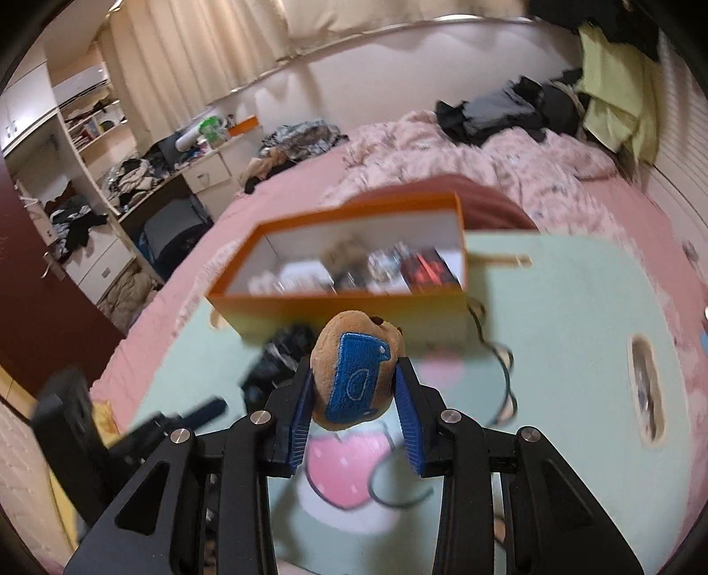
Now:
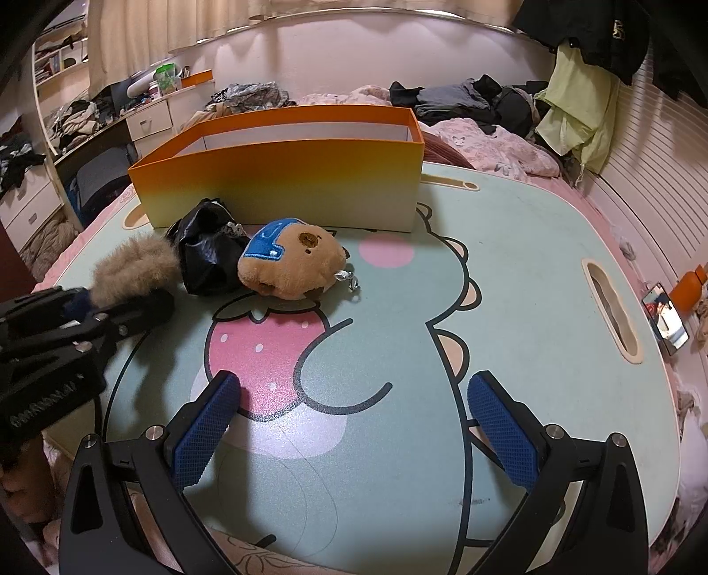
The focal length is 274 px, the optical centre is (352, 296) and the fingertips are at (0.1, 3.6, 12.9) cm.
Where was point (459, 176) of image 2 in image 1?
[513, 247]
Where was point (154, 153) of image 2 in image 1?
[226, 273]
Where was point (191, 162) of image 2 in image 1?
[267, 299]
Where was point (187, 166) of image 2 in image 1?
[264, 300]
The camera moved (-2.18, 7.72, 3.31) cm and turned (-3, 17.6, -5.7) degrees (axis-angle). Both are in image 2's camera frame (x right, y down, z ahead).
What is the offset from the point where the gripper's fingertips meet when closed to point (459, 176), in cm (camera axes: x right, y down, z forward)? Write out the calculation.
Match in image 1: (513, 247)
Lens distortion: too large to triangulate
Depth by eye ≈ 25.8 cm
Right of the camera ≈ 11.6 cm
Down from the camera ≈ -13.0 cm
Offset = (right, down, depth) − fingertips = (11.6, -13.0, 25.8) − (0.1, 3.6, 12.9) = (11.5, -16.6, 12.9) cm
Between the fingers? no
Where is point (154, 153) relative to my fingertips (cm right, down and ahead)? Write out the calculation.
Match in image 1: (226, 273)
Lens distortion: too large to triangulate
Depth by eye ≈ 18.1 cm
Right of the camera ≈ -18.8 cm
Down from the camera ≈ -13.6 cm
Offset = (right, down, depth) − fingertips = (-18.8, -13.6, 18.1) − (0.1, 3.6, 12.9) = (-18.9, -17.2, 5.2) cm
Between the fingers? no
